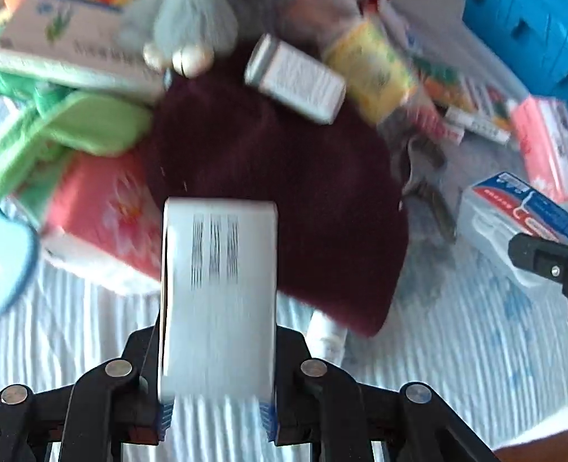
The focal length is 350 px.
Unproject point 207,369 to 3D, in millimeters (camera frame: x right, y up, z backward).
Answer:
(-16, -30, -70)

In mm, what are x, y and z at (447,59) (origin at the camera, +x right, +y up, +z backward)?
(245, 233, -415)

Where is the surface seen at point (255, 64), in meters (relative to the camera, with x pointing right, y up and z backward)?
(-0.014, 0.101, -0.195)

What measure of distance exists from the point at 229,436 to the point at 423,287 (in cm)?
18.0

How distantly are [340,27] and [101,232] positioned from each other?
227mm

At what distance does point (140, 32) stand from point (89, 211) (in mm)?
113

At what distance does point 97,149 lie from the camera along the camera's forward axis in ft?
0.525

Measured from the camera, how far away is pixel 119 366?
0.072m

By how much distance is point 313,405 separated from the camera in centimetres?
7.3

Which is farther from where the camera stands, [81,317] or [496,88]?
[496,88]

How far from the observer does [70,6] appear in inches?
6.38

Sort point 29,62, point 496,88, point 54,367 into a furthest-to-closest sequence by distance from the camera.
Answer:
point 496,88, point 54,367, point 29,62

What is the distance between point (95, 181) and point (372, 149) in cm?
18.7

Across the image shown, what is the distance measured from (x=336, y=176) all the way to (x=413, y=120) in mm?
148

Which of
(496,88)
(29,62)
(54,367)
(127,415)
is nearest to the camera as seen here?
(127,415)

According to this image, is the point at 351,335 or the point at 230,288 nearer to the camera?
the point at 230,288

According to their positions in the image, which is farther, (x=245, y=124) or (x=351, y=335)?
(x=351, y=335)

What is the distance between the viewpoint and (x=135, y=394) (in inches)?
2.67

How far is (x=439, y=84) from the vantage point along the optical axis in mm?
329

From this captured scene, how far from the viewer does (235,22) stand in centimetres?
18.0

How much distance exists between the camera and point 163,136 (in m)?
0.190

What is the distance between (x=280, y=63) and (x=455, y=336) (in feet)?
0.775

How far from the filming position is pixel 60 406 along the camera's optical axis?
59mm
